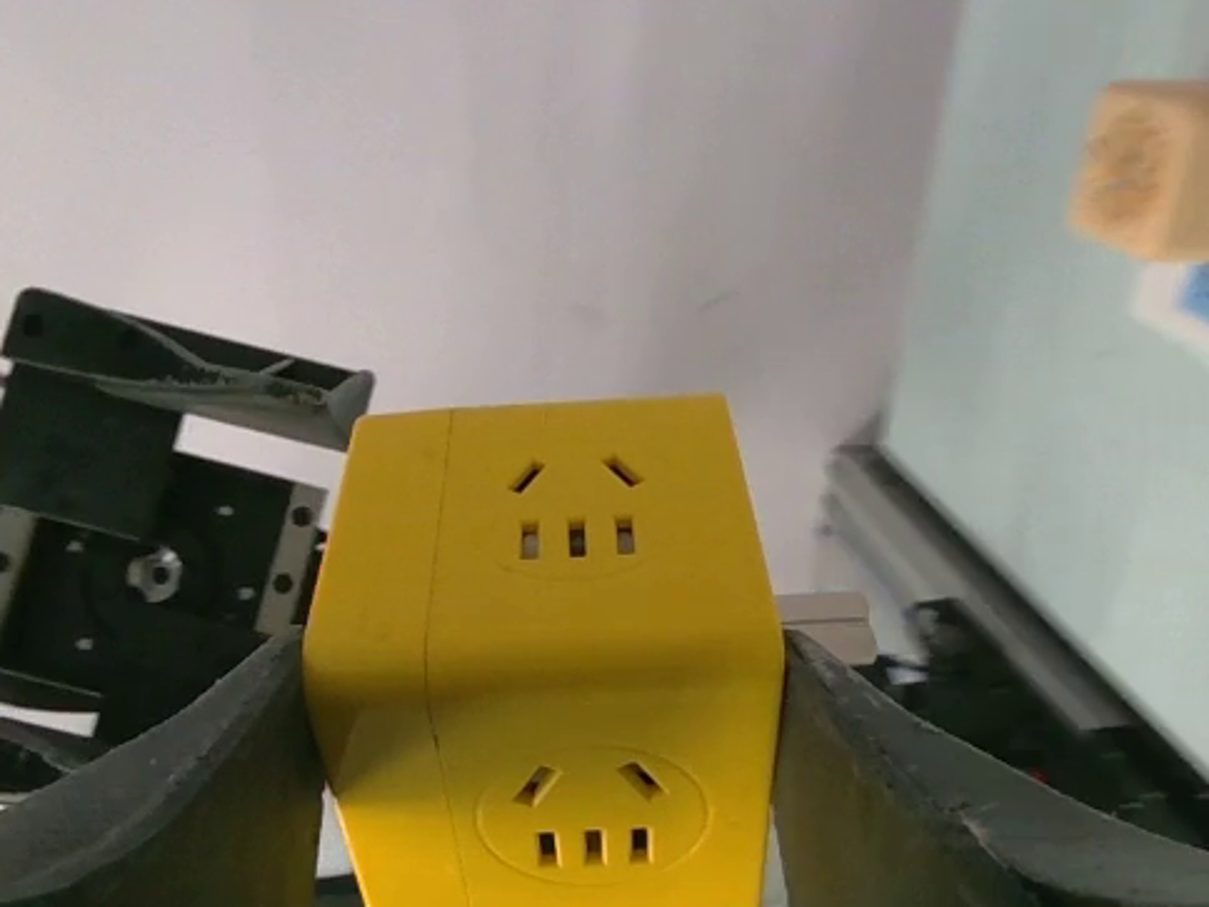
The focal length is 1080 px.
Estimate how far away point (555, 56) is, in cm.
71.7
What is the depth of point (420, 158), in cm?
73.5
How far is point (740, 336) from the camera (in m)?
0.828
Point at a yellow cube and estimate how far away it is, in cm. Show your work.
Pixel: (1192, 191)
Opposite edges: (1200, 83), (1200, 261)
Span in the image = 261 - 83 = 178 px
Real span ≈ 6.1 cm
Depth = focal length * real span / span in the image = 1080 * 6.1 / 178 = 37.0 cm
